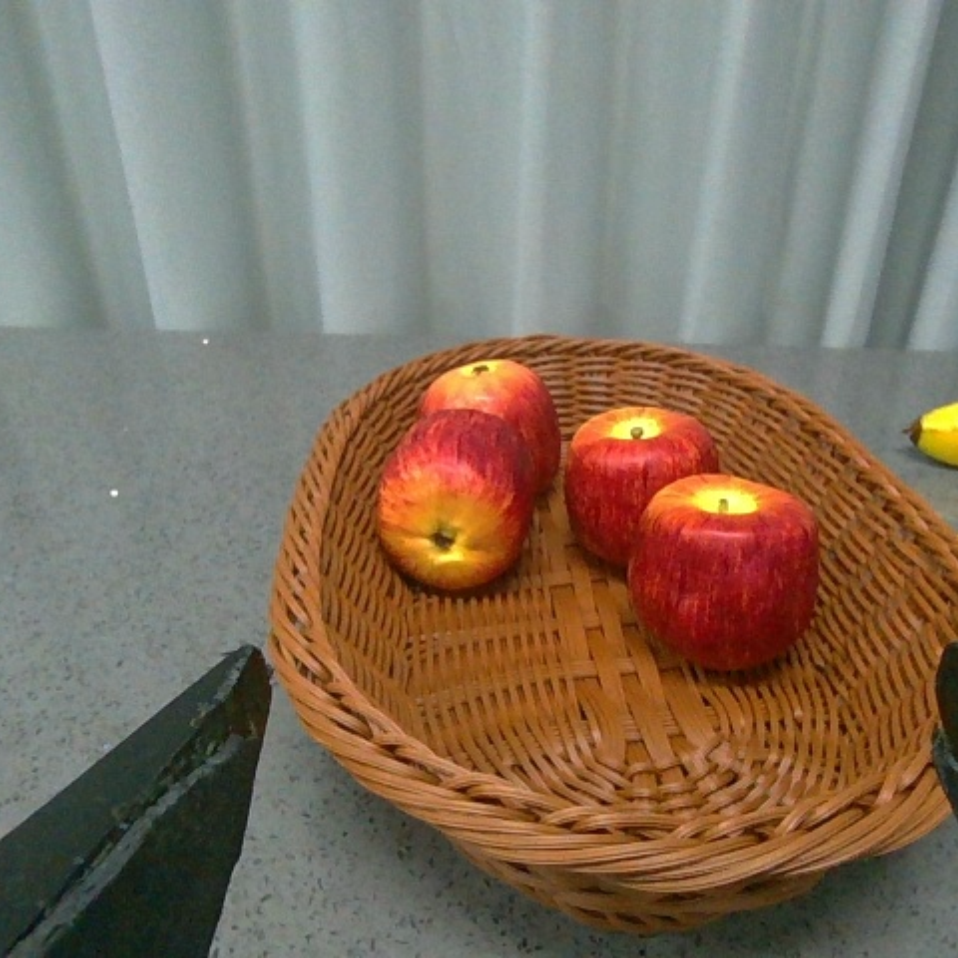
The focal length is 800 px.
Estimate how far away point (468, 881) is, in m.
0.237
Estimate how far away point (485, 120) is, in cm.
61.2
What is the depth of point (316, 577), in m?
0.255
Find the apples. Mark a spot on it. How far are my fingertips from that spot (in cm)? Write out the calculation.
Where the fingertips would meet: at (588, 658), depth ≈ 10.2 cm
Apples: at (723, 567), depth ≈ 27.1 cm
Forward = object depth − fingertip depth = 27.1 − 10.2 = 16.9 cm
Right of the fingertips ≈ 6.1 cm
Down from the fingertips ≈ 0.5 cm
Total distance = √(forward² + right² + down²) = √(16.9² + 6.1² + 0.5²) = 18.0 cm
